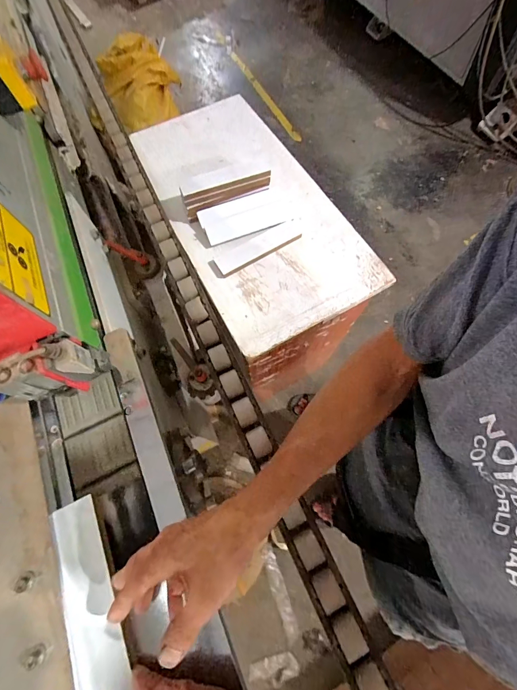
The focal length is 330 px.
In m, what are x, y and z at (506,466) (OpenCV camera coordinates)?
(0.156, 0.073, 0.219)

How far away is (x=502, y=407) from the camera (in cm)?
22.1

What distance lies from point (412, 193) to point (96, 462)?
1.969 m

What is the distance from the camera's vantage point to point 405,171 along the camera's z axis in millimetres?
1783

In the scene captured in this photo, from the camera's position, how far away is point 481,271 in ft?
0.780

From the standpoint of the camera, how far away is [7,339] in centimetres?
31.9

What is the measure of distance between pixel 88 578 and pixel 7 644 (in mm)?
82

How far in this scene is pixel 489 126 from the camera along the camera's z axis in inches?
75.55

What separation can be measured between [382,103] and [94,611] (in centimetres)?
253.2

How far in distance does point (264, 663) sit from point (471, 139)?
105.54 inches

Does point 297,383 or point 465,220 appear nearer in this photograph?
point 297,383

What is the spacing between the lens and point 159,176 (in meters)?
0.781

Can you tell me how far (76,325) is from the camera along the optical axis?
0.395m

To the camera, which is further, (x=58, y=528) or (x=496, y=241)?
(x=58, y=528)

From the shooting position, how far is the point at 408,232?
65.56 inches

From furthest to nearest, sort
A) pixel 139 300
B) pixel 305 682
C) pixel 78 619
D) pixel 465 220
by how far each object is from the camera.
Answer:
pixel 465 220, pixel 305 682, pixel 139 300, pixel 78 619

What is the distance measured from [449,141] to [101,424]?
2411 mm

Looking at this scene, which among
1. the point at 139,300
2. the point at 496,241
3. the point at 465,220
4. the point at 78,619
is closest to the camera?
the point at 496,241

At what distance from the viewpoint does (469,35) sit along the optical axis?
1.689 meters

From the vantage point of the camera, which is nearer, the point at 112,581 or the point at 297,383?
the point at 112,581

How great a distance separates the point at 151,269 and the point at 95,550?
0.496 m

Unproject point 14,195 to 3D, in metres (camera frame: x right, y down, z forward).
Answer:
(-0.280, -0.174, 0.361)

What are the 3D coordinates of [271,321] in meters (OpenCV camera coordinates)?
(0.026, -0.053, 0.640)
